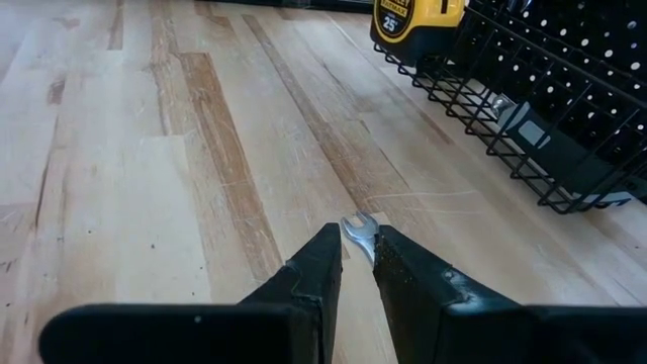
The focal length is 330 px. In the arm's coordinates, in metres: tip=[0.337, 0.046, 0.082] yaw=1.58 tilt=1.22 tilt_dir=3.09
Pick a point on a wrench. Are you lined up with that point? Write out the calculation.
Wrench: pixel (360, 234)
Where the gripper would land if lowered straight down: (319, 351)
Gap right in the picture ≈ 0.028 m
Gap up in the picture ≈ 0.081 m
Picture right, in the arm's axes = (cos(yaw), sin(yaw)) = (cos(1.58), sin(1.58)) = (-0.009, 1.000)
Picture up, in the arm's axes = (-sin(yaw), cos(yaw)) = (-1.000, -0.009)
Move = gap right × picture right + gap up × picture up = 0.028 × (-0.009, 1.000) + 0.081 × (-1.000, -0.009) = (-0.081, 0.027) m
Target = tip + move = (0.337, 0.046) + (-0.081, 0.027) = (0.256, 0.073) m
Distance to move = √((-0.081)² + 0.027²) = 0.085 m
Lined up (within 0.02 m)? 0.085 ≥ 0.02, so no
